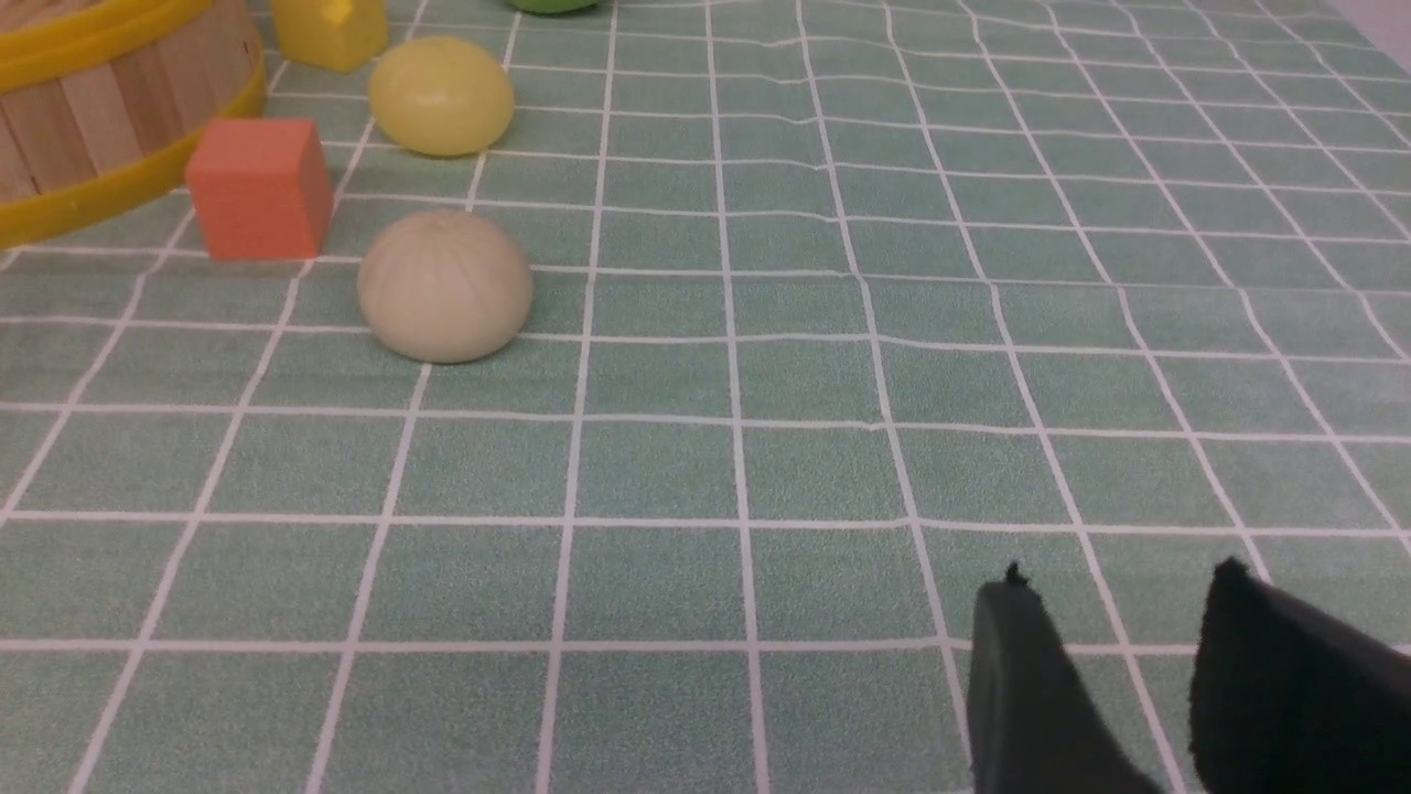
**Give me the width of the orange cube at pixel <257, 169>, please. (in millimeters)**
Close to 47 mm.

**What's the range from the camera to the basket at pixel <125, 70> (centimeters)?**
It's about 34.4 cm away.

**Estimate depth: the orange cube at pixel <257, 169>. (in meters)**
0.329 m, roughly.

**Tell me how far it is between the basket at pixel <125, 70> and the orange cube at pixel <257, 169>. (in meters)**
About 0.066 m.

